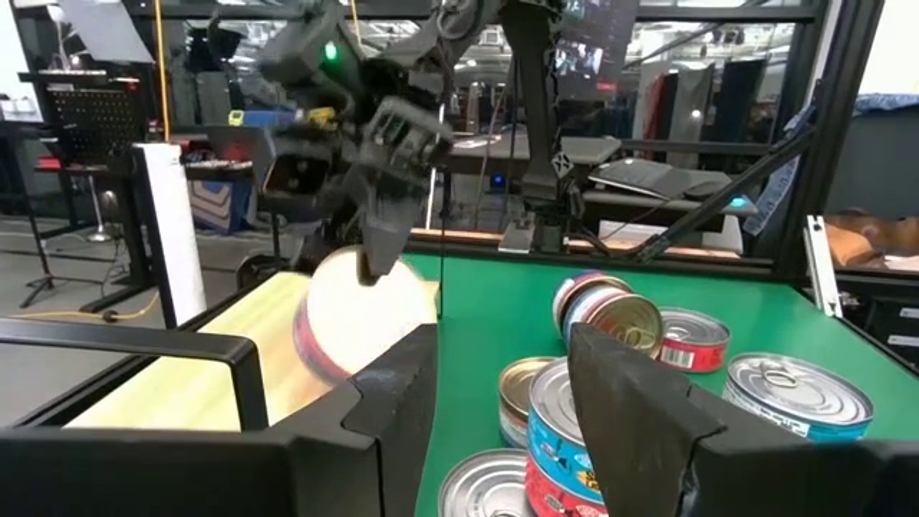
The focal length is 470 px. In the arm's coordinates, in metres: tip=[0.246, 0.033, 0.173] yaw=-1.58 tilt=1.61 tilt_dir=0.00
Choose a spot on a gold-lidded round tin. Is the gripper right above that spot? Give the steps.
Gold-lidded round tin: pixel (514, 379)
Going straight down, the gripper lands: below the image
Offset right in the image ~ 0.032 m
Offset up in the image ~ 0.216 m
Image right, in the arm's axes = (cos(yaw), sin(yaw)) = (cos(-1.58), sin(-1.58)) = (-0.009, -1.000)
Image up, in the arm's axes = (-sin(yaw), cos(yaw)) = (1.000, -0.009)
Move = offset right * image right + offset up * image up = 0.032 * (-0.009, -1.000) + 0.216 * (1.000, -0.009) = (0.216, -0.034) m
New position = tip + move = (0.246, 0.033) + (0.216, -0.034) = (0.462, -0.001) m
Length of the move = sqrt(0.216**2 + (-0.034)**2) = 0.219 m
Lined up (within 0.02 m)? 0.219 >= 0.02, so no
